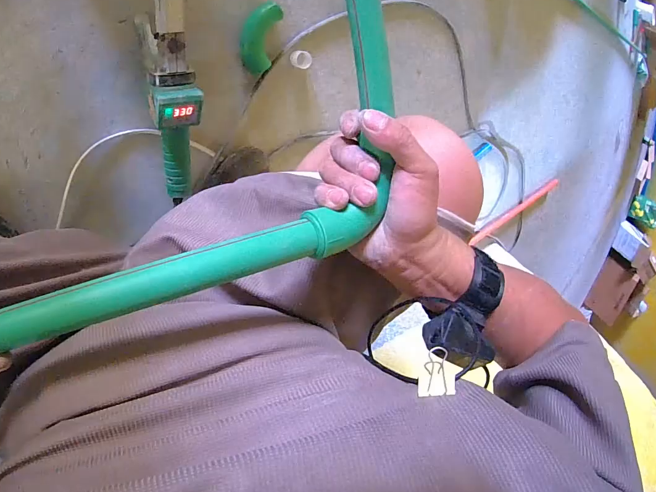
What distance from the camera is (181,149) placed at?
1.382 feet

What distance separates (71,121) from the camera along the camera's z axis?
0.397 m

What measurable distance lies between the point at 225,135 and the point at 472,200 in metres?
0.374

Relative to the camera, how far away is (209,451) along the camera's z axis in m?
0.163

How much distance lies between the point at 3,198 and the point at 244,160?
0.364 m

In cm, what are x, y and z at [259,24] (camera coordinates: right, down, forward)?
(-7.6, -30.9, 46.0)

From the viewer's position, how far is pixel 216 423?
18.1 cm

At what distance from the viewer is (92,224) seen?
1.609ft

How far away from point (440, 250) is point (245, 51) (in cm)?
39.3

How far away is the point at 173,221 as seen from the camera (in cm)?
33.8

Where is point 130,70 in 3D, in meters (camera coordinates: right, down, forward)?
(-0.246, -0.240, 0.417)

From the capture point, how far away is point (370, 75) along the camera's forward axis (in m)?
0.244

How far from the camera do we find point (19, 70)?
31.8 centimetres

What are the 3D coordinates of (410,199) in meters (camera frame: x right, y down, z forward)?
(0.057, -0.031, 0.254)

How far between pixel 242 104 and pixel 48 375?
0.453 m

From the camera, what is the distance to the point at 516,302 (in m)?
0.301
